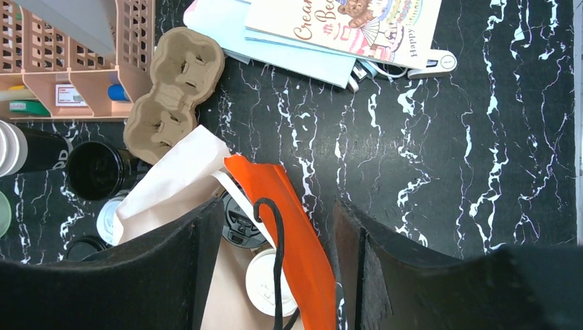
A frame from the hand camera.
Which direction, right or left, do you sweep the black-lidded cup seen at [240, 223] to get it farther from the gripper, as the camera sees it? left
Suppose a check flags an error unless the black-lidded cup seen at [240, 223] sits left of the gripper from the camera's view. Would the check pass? yes
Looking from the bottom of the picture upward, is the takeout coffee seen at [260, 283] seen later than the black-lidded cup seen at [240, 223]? no
